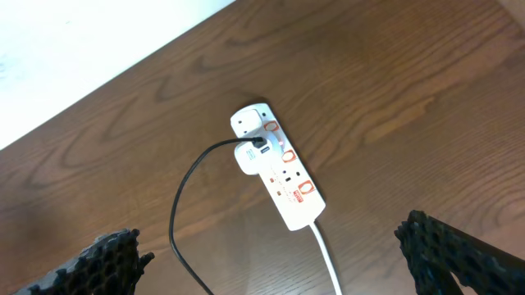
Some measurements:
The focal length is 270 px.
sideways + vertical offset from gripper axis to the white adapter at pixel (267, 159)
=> 8 mm right, 106 mm down
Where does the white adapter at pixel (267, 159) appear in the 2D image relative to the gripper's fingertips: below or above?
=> above
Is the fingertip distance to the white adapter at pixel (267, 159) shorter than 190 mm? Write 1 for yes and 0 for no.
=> 0
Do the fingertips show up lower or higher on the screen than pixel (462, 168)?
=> lower
